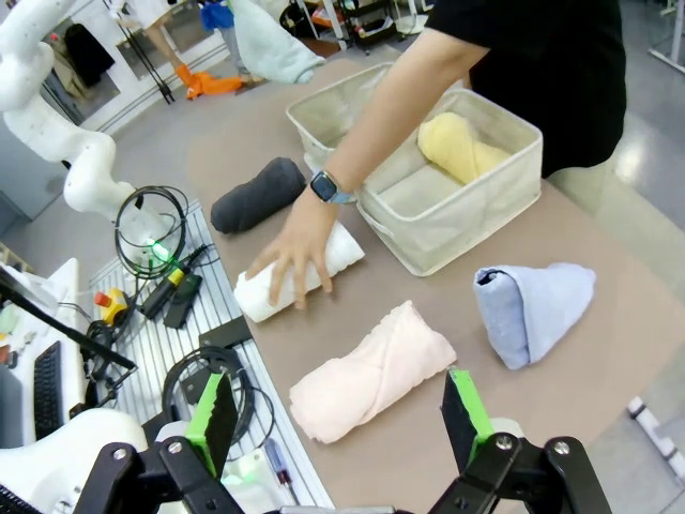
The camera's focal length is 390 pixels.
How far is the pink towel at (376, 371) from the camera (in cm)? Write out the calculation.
Physical size ≈ 20.6 cm
Endpoints: (303, 427), (430, 330)
Size in the image = √((430 - 303)² + (427 - 330)²) = 160 px
Distance from the camera = focal length × physical size / size in the image = 390 × 20.6 / 160 = 50.2 cm
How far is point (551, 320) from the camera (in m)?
0.429
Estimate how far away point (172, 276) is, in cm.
96.3
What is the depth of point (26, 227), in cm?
357.2
